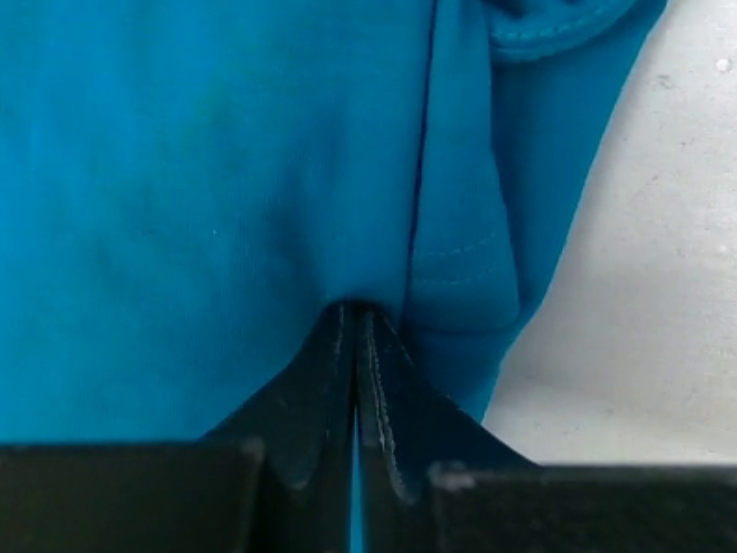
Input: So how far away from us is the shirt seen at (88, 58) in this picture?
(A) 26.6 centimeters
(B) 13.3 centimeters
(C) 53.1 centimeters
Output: B
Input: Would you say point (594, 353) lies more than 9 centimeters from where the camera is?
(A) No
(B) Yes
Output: B
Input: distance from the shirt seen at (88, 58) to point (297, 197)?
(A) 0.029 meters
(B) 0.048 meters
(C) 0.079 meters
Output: B
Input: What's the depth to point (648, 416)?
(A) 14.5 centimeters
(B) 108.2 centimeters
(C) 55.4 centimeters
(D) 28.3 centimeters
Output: A
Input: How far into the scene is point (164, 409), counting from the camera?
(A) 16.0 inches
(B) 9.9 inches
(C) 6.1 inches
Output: C
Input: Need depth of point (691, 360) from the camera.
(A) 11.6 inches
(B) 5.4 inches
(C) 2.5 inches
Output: B
